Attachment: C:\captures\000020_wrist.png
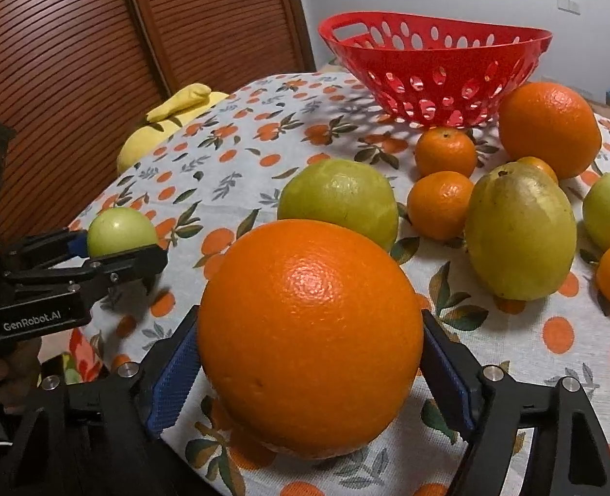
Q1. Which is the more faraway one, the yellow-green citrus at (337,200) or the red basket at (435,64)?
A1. The red basket

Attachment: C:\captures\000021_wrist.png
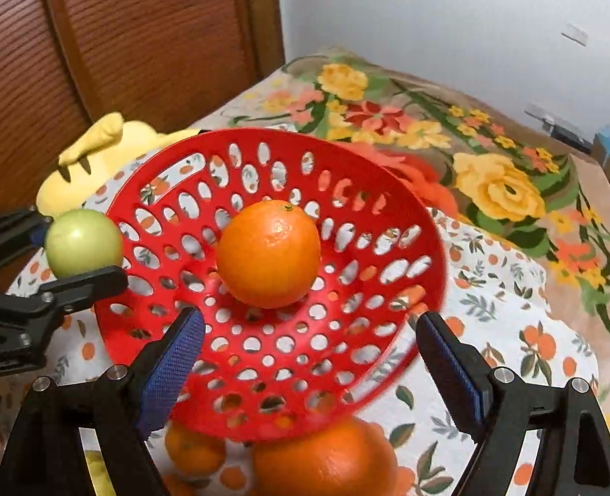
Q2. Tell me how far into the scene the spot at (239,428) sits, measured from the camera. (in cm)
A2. 12.1 centimeters

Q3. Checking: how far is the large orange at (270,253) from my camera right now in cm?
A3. 19.9 centimeters

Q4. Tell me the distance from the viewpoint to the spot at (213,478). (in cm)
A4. 16.8 centimeters

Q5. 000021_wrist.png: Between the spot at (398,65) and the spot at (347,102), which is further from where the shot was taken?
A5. The spot at (398,65)

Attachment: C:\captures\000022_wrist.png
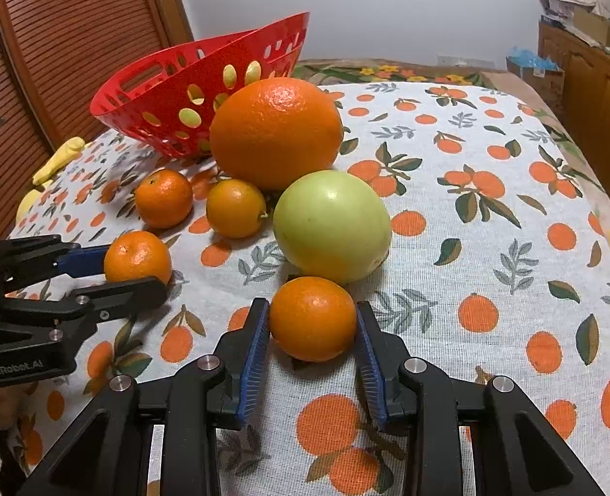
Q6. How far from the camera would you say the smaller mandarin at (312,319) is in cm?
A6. 10.5 centimeters

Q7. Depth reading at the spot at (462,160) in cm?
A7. 18.9 centimeters

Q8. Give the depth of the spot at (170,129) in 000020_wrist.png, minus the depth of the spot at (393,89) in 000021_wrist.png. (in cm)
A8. -36.8 centimeters

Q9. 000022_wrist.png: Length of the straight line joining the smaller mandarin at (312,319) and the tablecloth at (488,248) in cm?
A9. 10.4 centimeters

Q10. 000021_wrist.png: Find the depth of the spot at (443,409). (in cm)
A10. 18.8 centimeters

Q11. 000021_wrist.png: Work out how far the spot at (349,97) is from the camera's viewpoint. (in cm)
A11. 98.0 centimeters

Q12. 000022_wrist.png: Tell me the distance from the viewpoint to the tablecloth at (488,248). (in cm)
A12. 13.8 centimeters

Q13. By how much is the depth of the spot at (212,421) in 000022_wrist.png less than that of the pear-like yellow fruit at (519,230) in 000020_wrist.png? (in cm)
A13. 3.0 centimeters

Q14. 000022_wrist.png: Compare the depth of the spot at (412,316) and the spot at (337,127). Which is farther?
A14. The spot at (337,127)

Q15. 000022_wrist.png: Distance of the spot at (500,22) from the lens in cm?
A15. 120.4 centimeters

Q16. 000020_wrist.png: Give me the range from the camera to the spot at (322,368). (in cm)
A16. 7.1 centimeters

